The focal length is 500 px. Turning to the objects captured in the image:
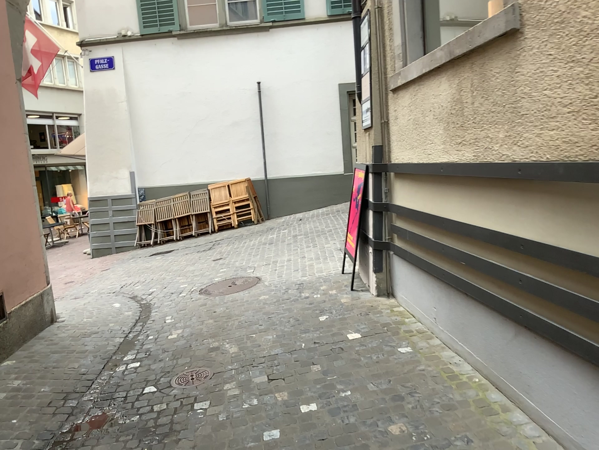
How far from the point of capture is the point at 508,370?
8.85ft

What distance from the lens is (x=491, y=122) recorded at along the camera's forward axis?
107 inches

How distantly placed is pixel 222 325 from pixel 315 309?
0.86m

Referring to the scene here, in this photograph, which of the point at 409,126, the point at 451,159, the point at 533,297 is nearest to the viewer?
the point at 533,297

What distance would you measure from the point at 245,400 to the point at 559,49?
250cm

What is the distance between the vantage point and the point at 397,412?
8.89ft

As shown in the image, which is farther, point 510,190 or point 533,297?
point 510,190

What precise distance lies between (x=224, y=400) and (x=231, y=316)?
5.39ft

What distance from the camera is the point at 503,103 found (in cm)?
260

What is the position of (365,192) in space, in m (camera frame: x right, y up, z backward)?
(0.68, 0.32, -4.80)

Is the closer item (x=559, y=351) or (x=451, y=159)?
(x=559, y=351)

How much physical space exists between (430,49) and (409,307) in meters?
2.08

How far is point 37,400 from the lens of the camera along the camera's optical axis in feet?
10.8

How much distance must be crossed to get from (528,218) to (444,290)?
1.15m

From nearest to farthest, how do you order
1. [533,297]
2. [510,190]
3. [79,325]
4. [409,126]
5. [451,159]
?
[533,297] → [510,190] → [451,159] → [409,126] → [79,325]

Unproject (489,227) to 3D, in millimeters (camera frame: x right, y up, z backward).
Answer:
(1108, -12, -2834)

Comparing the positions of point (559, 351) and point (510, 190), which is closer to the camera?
point (559, 351)

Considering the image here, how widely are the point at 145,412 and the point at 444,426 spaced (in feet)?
5.86

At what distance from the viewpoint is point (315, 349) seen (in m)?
3.69

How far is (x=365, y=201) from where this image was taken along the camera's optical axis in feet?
15.8

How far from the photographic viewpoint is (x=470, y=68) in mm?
2912

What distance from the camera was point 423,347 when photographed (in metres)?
3.48

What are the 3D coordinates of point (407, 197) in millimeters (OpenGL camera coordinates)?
(935, 235, -4129)
